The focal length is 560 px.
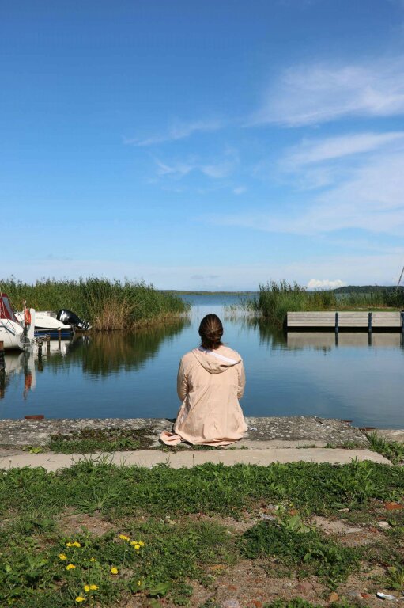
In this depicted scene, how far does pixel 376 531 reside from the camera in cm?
395

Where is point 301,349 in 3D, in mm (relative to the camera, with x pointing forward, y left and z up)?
(22938, -4078, -1861)

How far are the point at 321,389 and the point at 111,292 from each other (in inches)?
762

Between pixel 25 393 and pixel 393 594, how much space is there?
12.6 metres

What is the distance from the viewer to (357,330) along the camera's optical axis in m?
30.9

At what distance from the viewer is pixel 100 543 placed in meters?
3.59

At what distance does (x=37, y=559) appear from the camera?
332cm

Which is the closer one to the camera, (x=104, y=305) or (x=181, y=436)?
(x=181, y=436)

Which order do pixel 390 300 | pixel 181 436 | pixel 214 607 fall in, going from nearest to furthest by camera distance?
1. pixel 214 607
2. pixel 181 436
3. pixel 390 300

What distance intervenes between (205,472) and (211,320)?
5.27ft

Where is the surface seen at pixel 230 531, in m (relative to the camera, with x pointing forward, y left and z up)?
(3.91, -0.20, -1.59)

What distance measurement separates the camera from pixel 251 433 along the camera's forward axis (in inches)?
269

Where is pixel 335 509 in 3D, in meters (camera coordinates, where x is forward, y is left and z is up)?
(4.32, -1.03, -1.58)

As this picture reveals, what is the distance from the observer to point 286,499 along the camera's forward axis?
4469 mm

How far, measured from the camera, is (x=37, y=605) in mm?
2967

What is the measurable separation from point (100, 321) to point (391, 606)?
95.8 ft

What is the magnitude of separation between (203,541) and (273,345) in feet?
67.8

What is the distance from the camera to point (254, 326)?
1348 inches

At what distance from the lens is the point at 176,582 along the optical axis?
325 cm

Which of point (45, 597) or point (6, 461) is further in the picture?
point (6, 461)

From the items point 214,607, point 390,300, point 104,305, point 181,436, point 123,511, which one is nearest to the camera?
point 214,607

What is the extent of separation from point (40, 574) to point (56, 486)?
4.74 feet

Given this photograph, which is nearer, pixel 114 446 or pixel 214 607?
pixel 214 607
